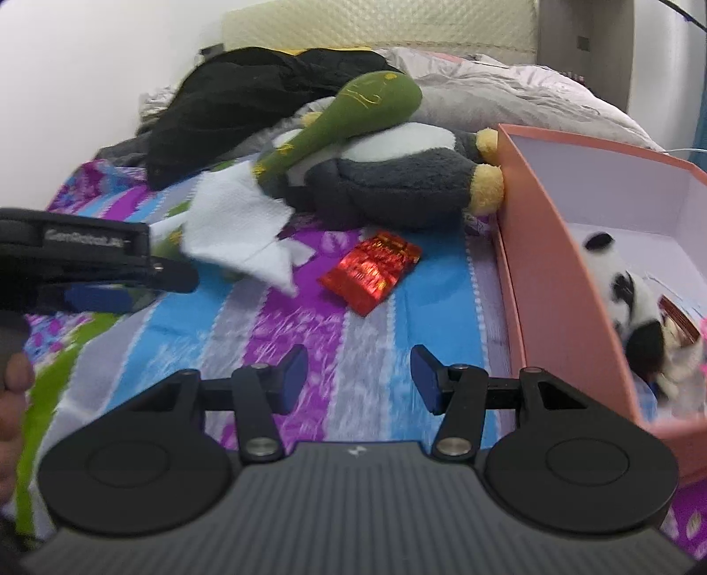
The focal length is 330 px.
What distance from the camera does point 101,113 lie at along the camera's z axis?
1.128 metres

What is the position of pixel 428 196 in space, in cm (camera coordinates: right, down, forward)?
(6.2, -6.8, 28.6)

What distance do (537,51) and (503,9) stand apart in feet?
1.055

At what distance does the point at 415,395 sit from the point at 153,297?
0.949 feet

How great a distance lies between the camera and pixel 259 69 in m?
0.532

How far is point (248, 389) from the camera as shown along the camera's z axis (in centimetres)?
7.8

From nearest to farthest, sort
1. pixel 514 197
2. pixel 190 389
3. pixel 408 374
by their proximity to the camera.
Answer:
pixel 190 389 < pixel 408 374 < pixel 514 197

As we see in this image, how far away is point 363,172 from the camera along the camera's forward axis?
319 millimetres

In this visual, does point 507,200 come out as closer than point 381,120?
Yes

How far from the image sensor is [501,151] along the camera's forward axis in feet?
0.973

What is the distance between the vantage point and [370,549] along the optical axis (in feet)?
0.109

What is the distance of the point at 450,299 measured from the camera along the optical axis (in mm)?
280

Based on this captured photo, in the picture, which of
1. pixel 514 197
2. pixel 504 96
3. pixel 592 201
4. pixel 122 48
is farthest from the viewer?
pixel 122 48

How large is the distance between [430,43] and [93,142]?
1.837 meters

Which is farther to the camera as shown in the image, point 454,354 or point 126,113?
point 126,113

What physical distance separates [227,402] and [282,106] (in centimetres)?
59.2

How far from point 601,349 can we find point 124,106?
2.035 m

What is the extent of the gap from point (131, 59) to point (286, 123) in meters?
1.596

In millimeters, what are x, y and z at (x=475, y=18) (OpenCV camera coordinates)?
(647, -1406, 1333)

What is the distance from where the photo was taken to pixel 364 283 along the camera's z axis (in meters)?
0.299

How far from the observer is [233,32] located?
4.772 ft

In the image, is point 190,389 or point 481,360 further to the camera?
point 481,360

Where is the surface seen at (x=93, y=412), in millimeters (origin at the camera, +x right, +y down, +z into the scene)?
(-229, 120, 194)
